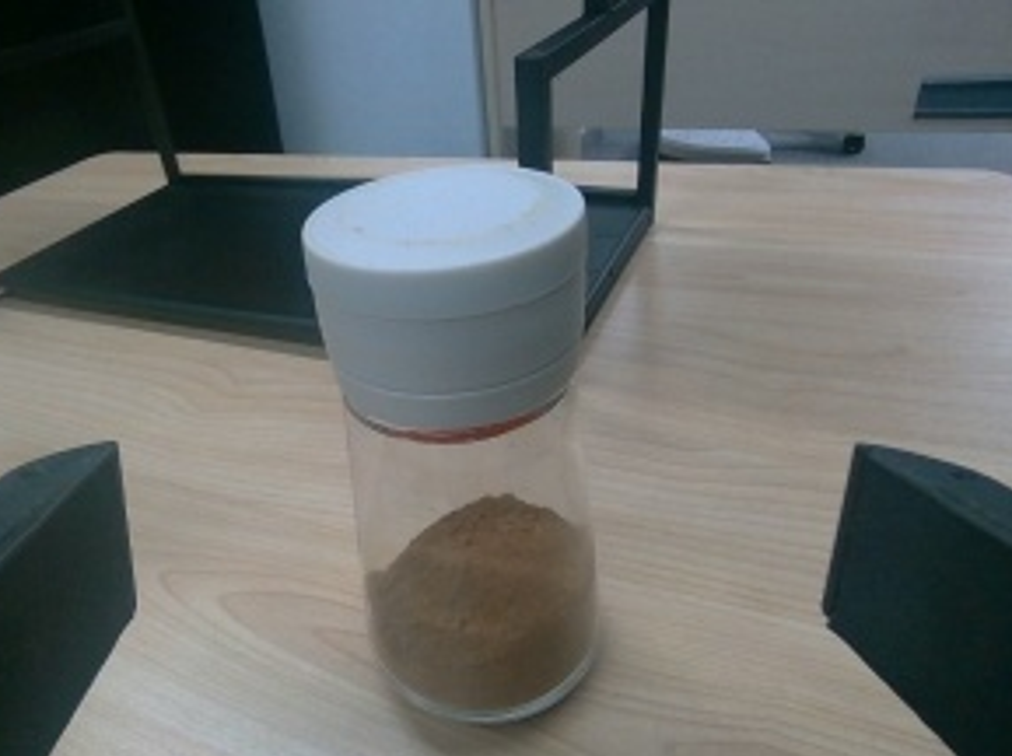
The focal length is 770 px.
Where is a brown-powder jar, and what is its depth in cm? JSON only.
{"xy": [442, 246], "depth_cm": 15.7}
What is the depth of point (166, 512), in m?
0.339
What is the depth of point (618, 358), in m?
0.398
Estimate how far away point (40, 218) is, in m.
0.748
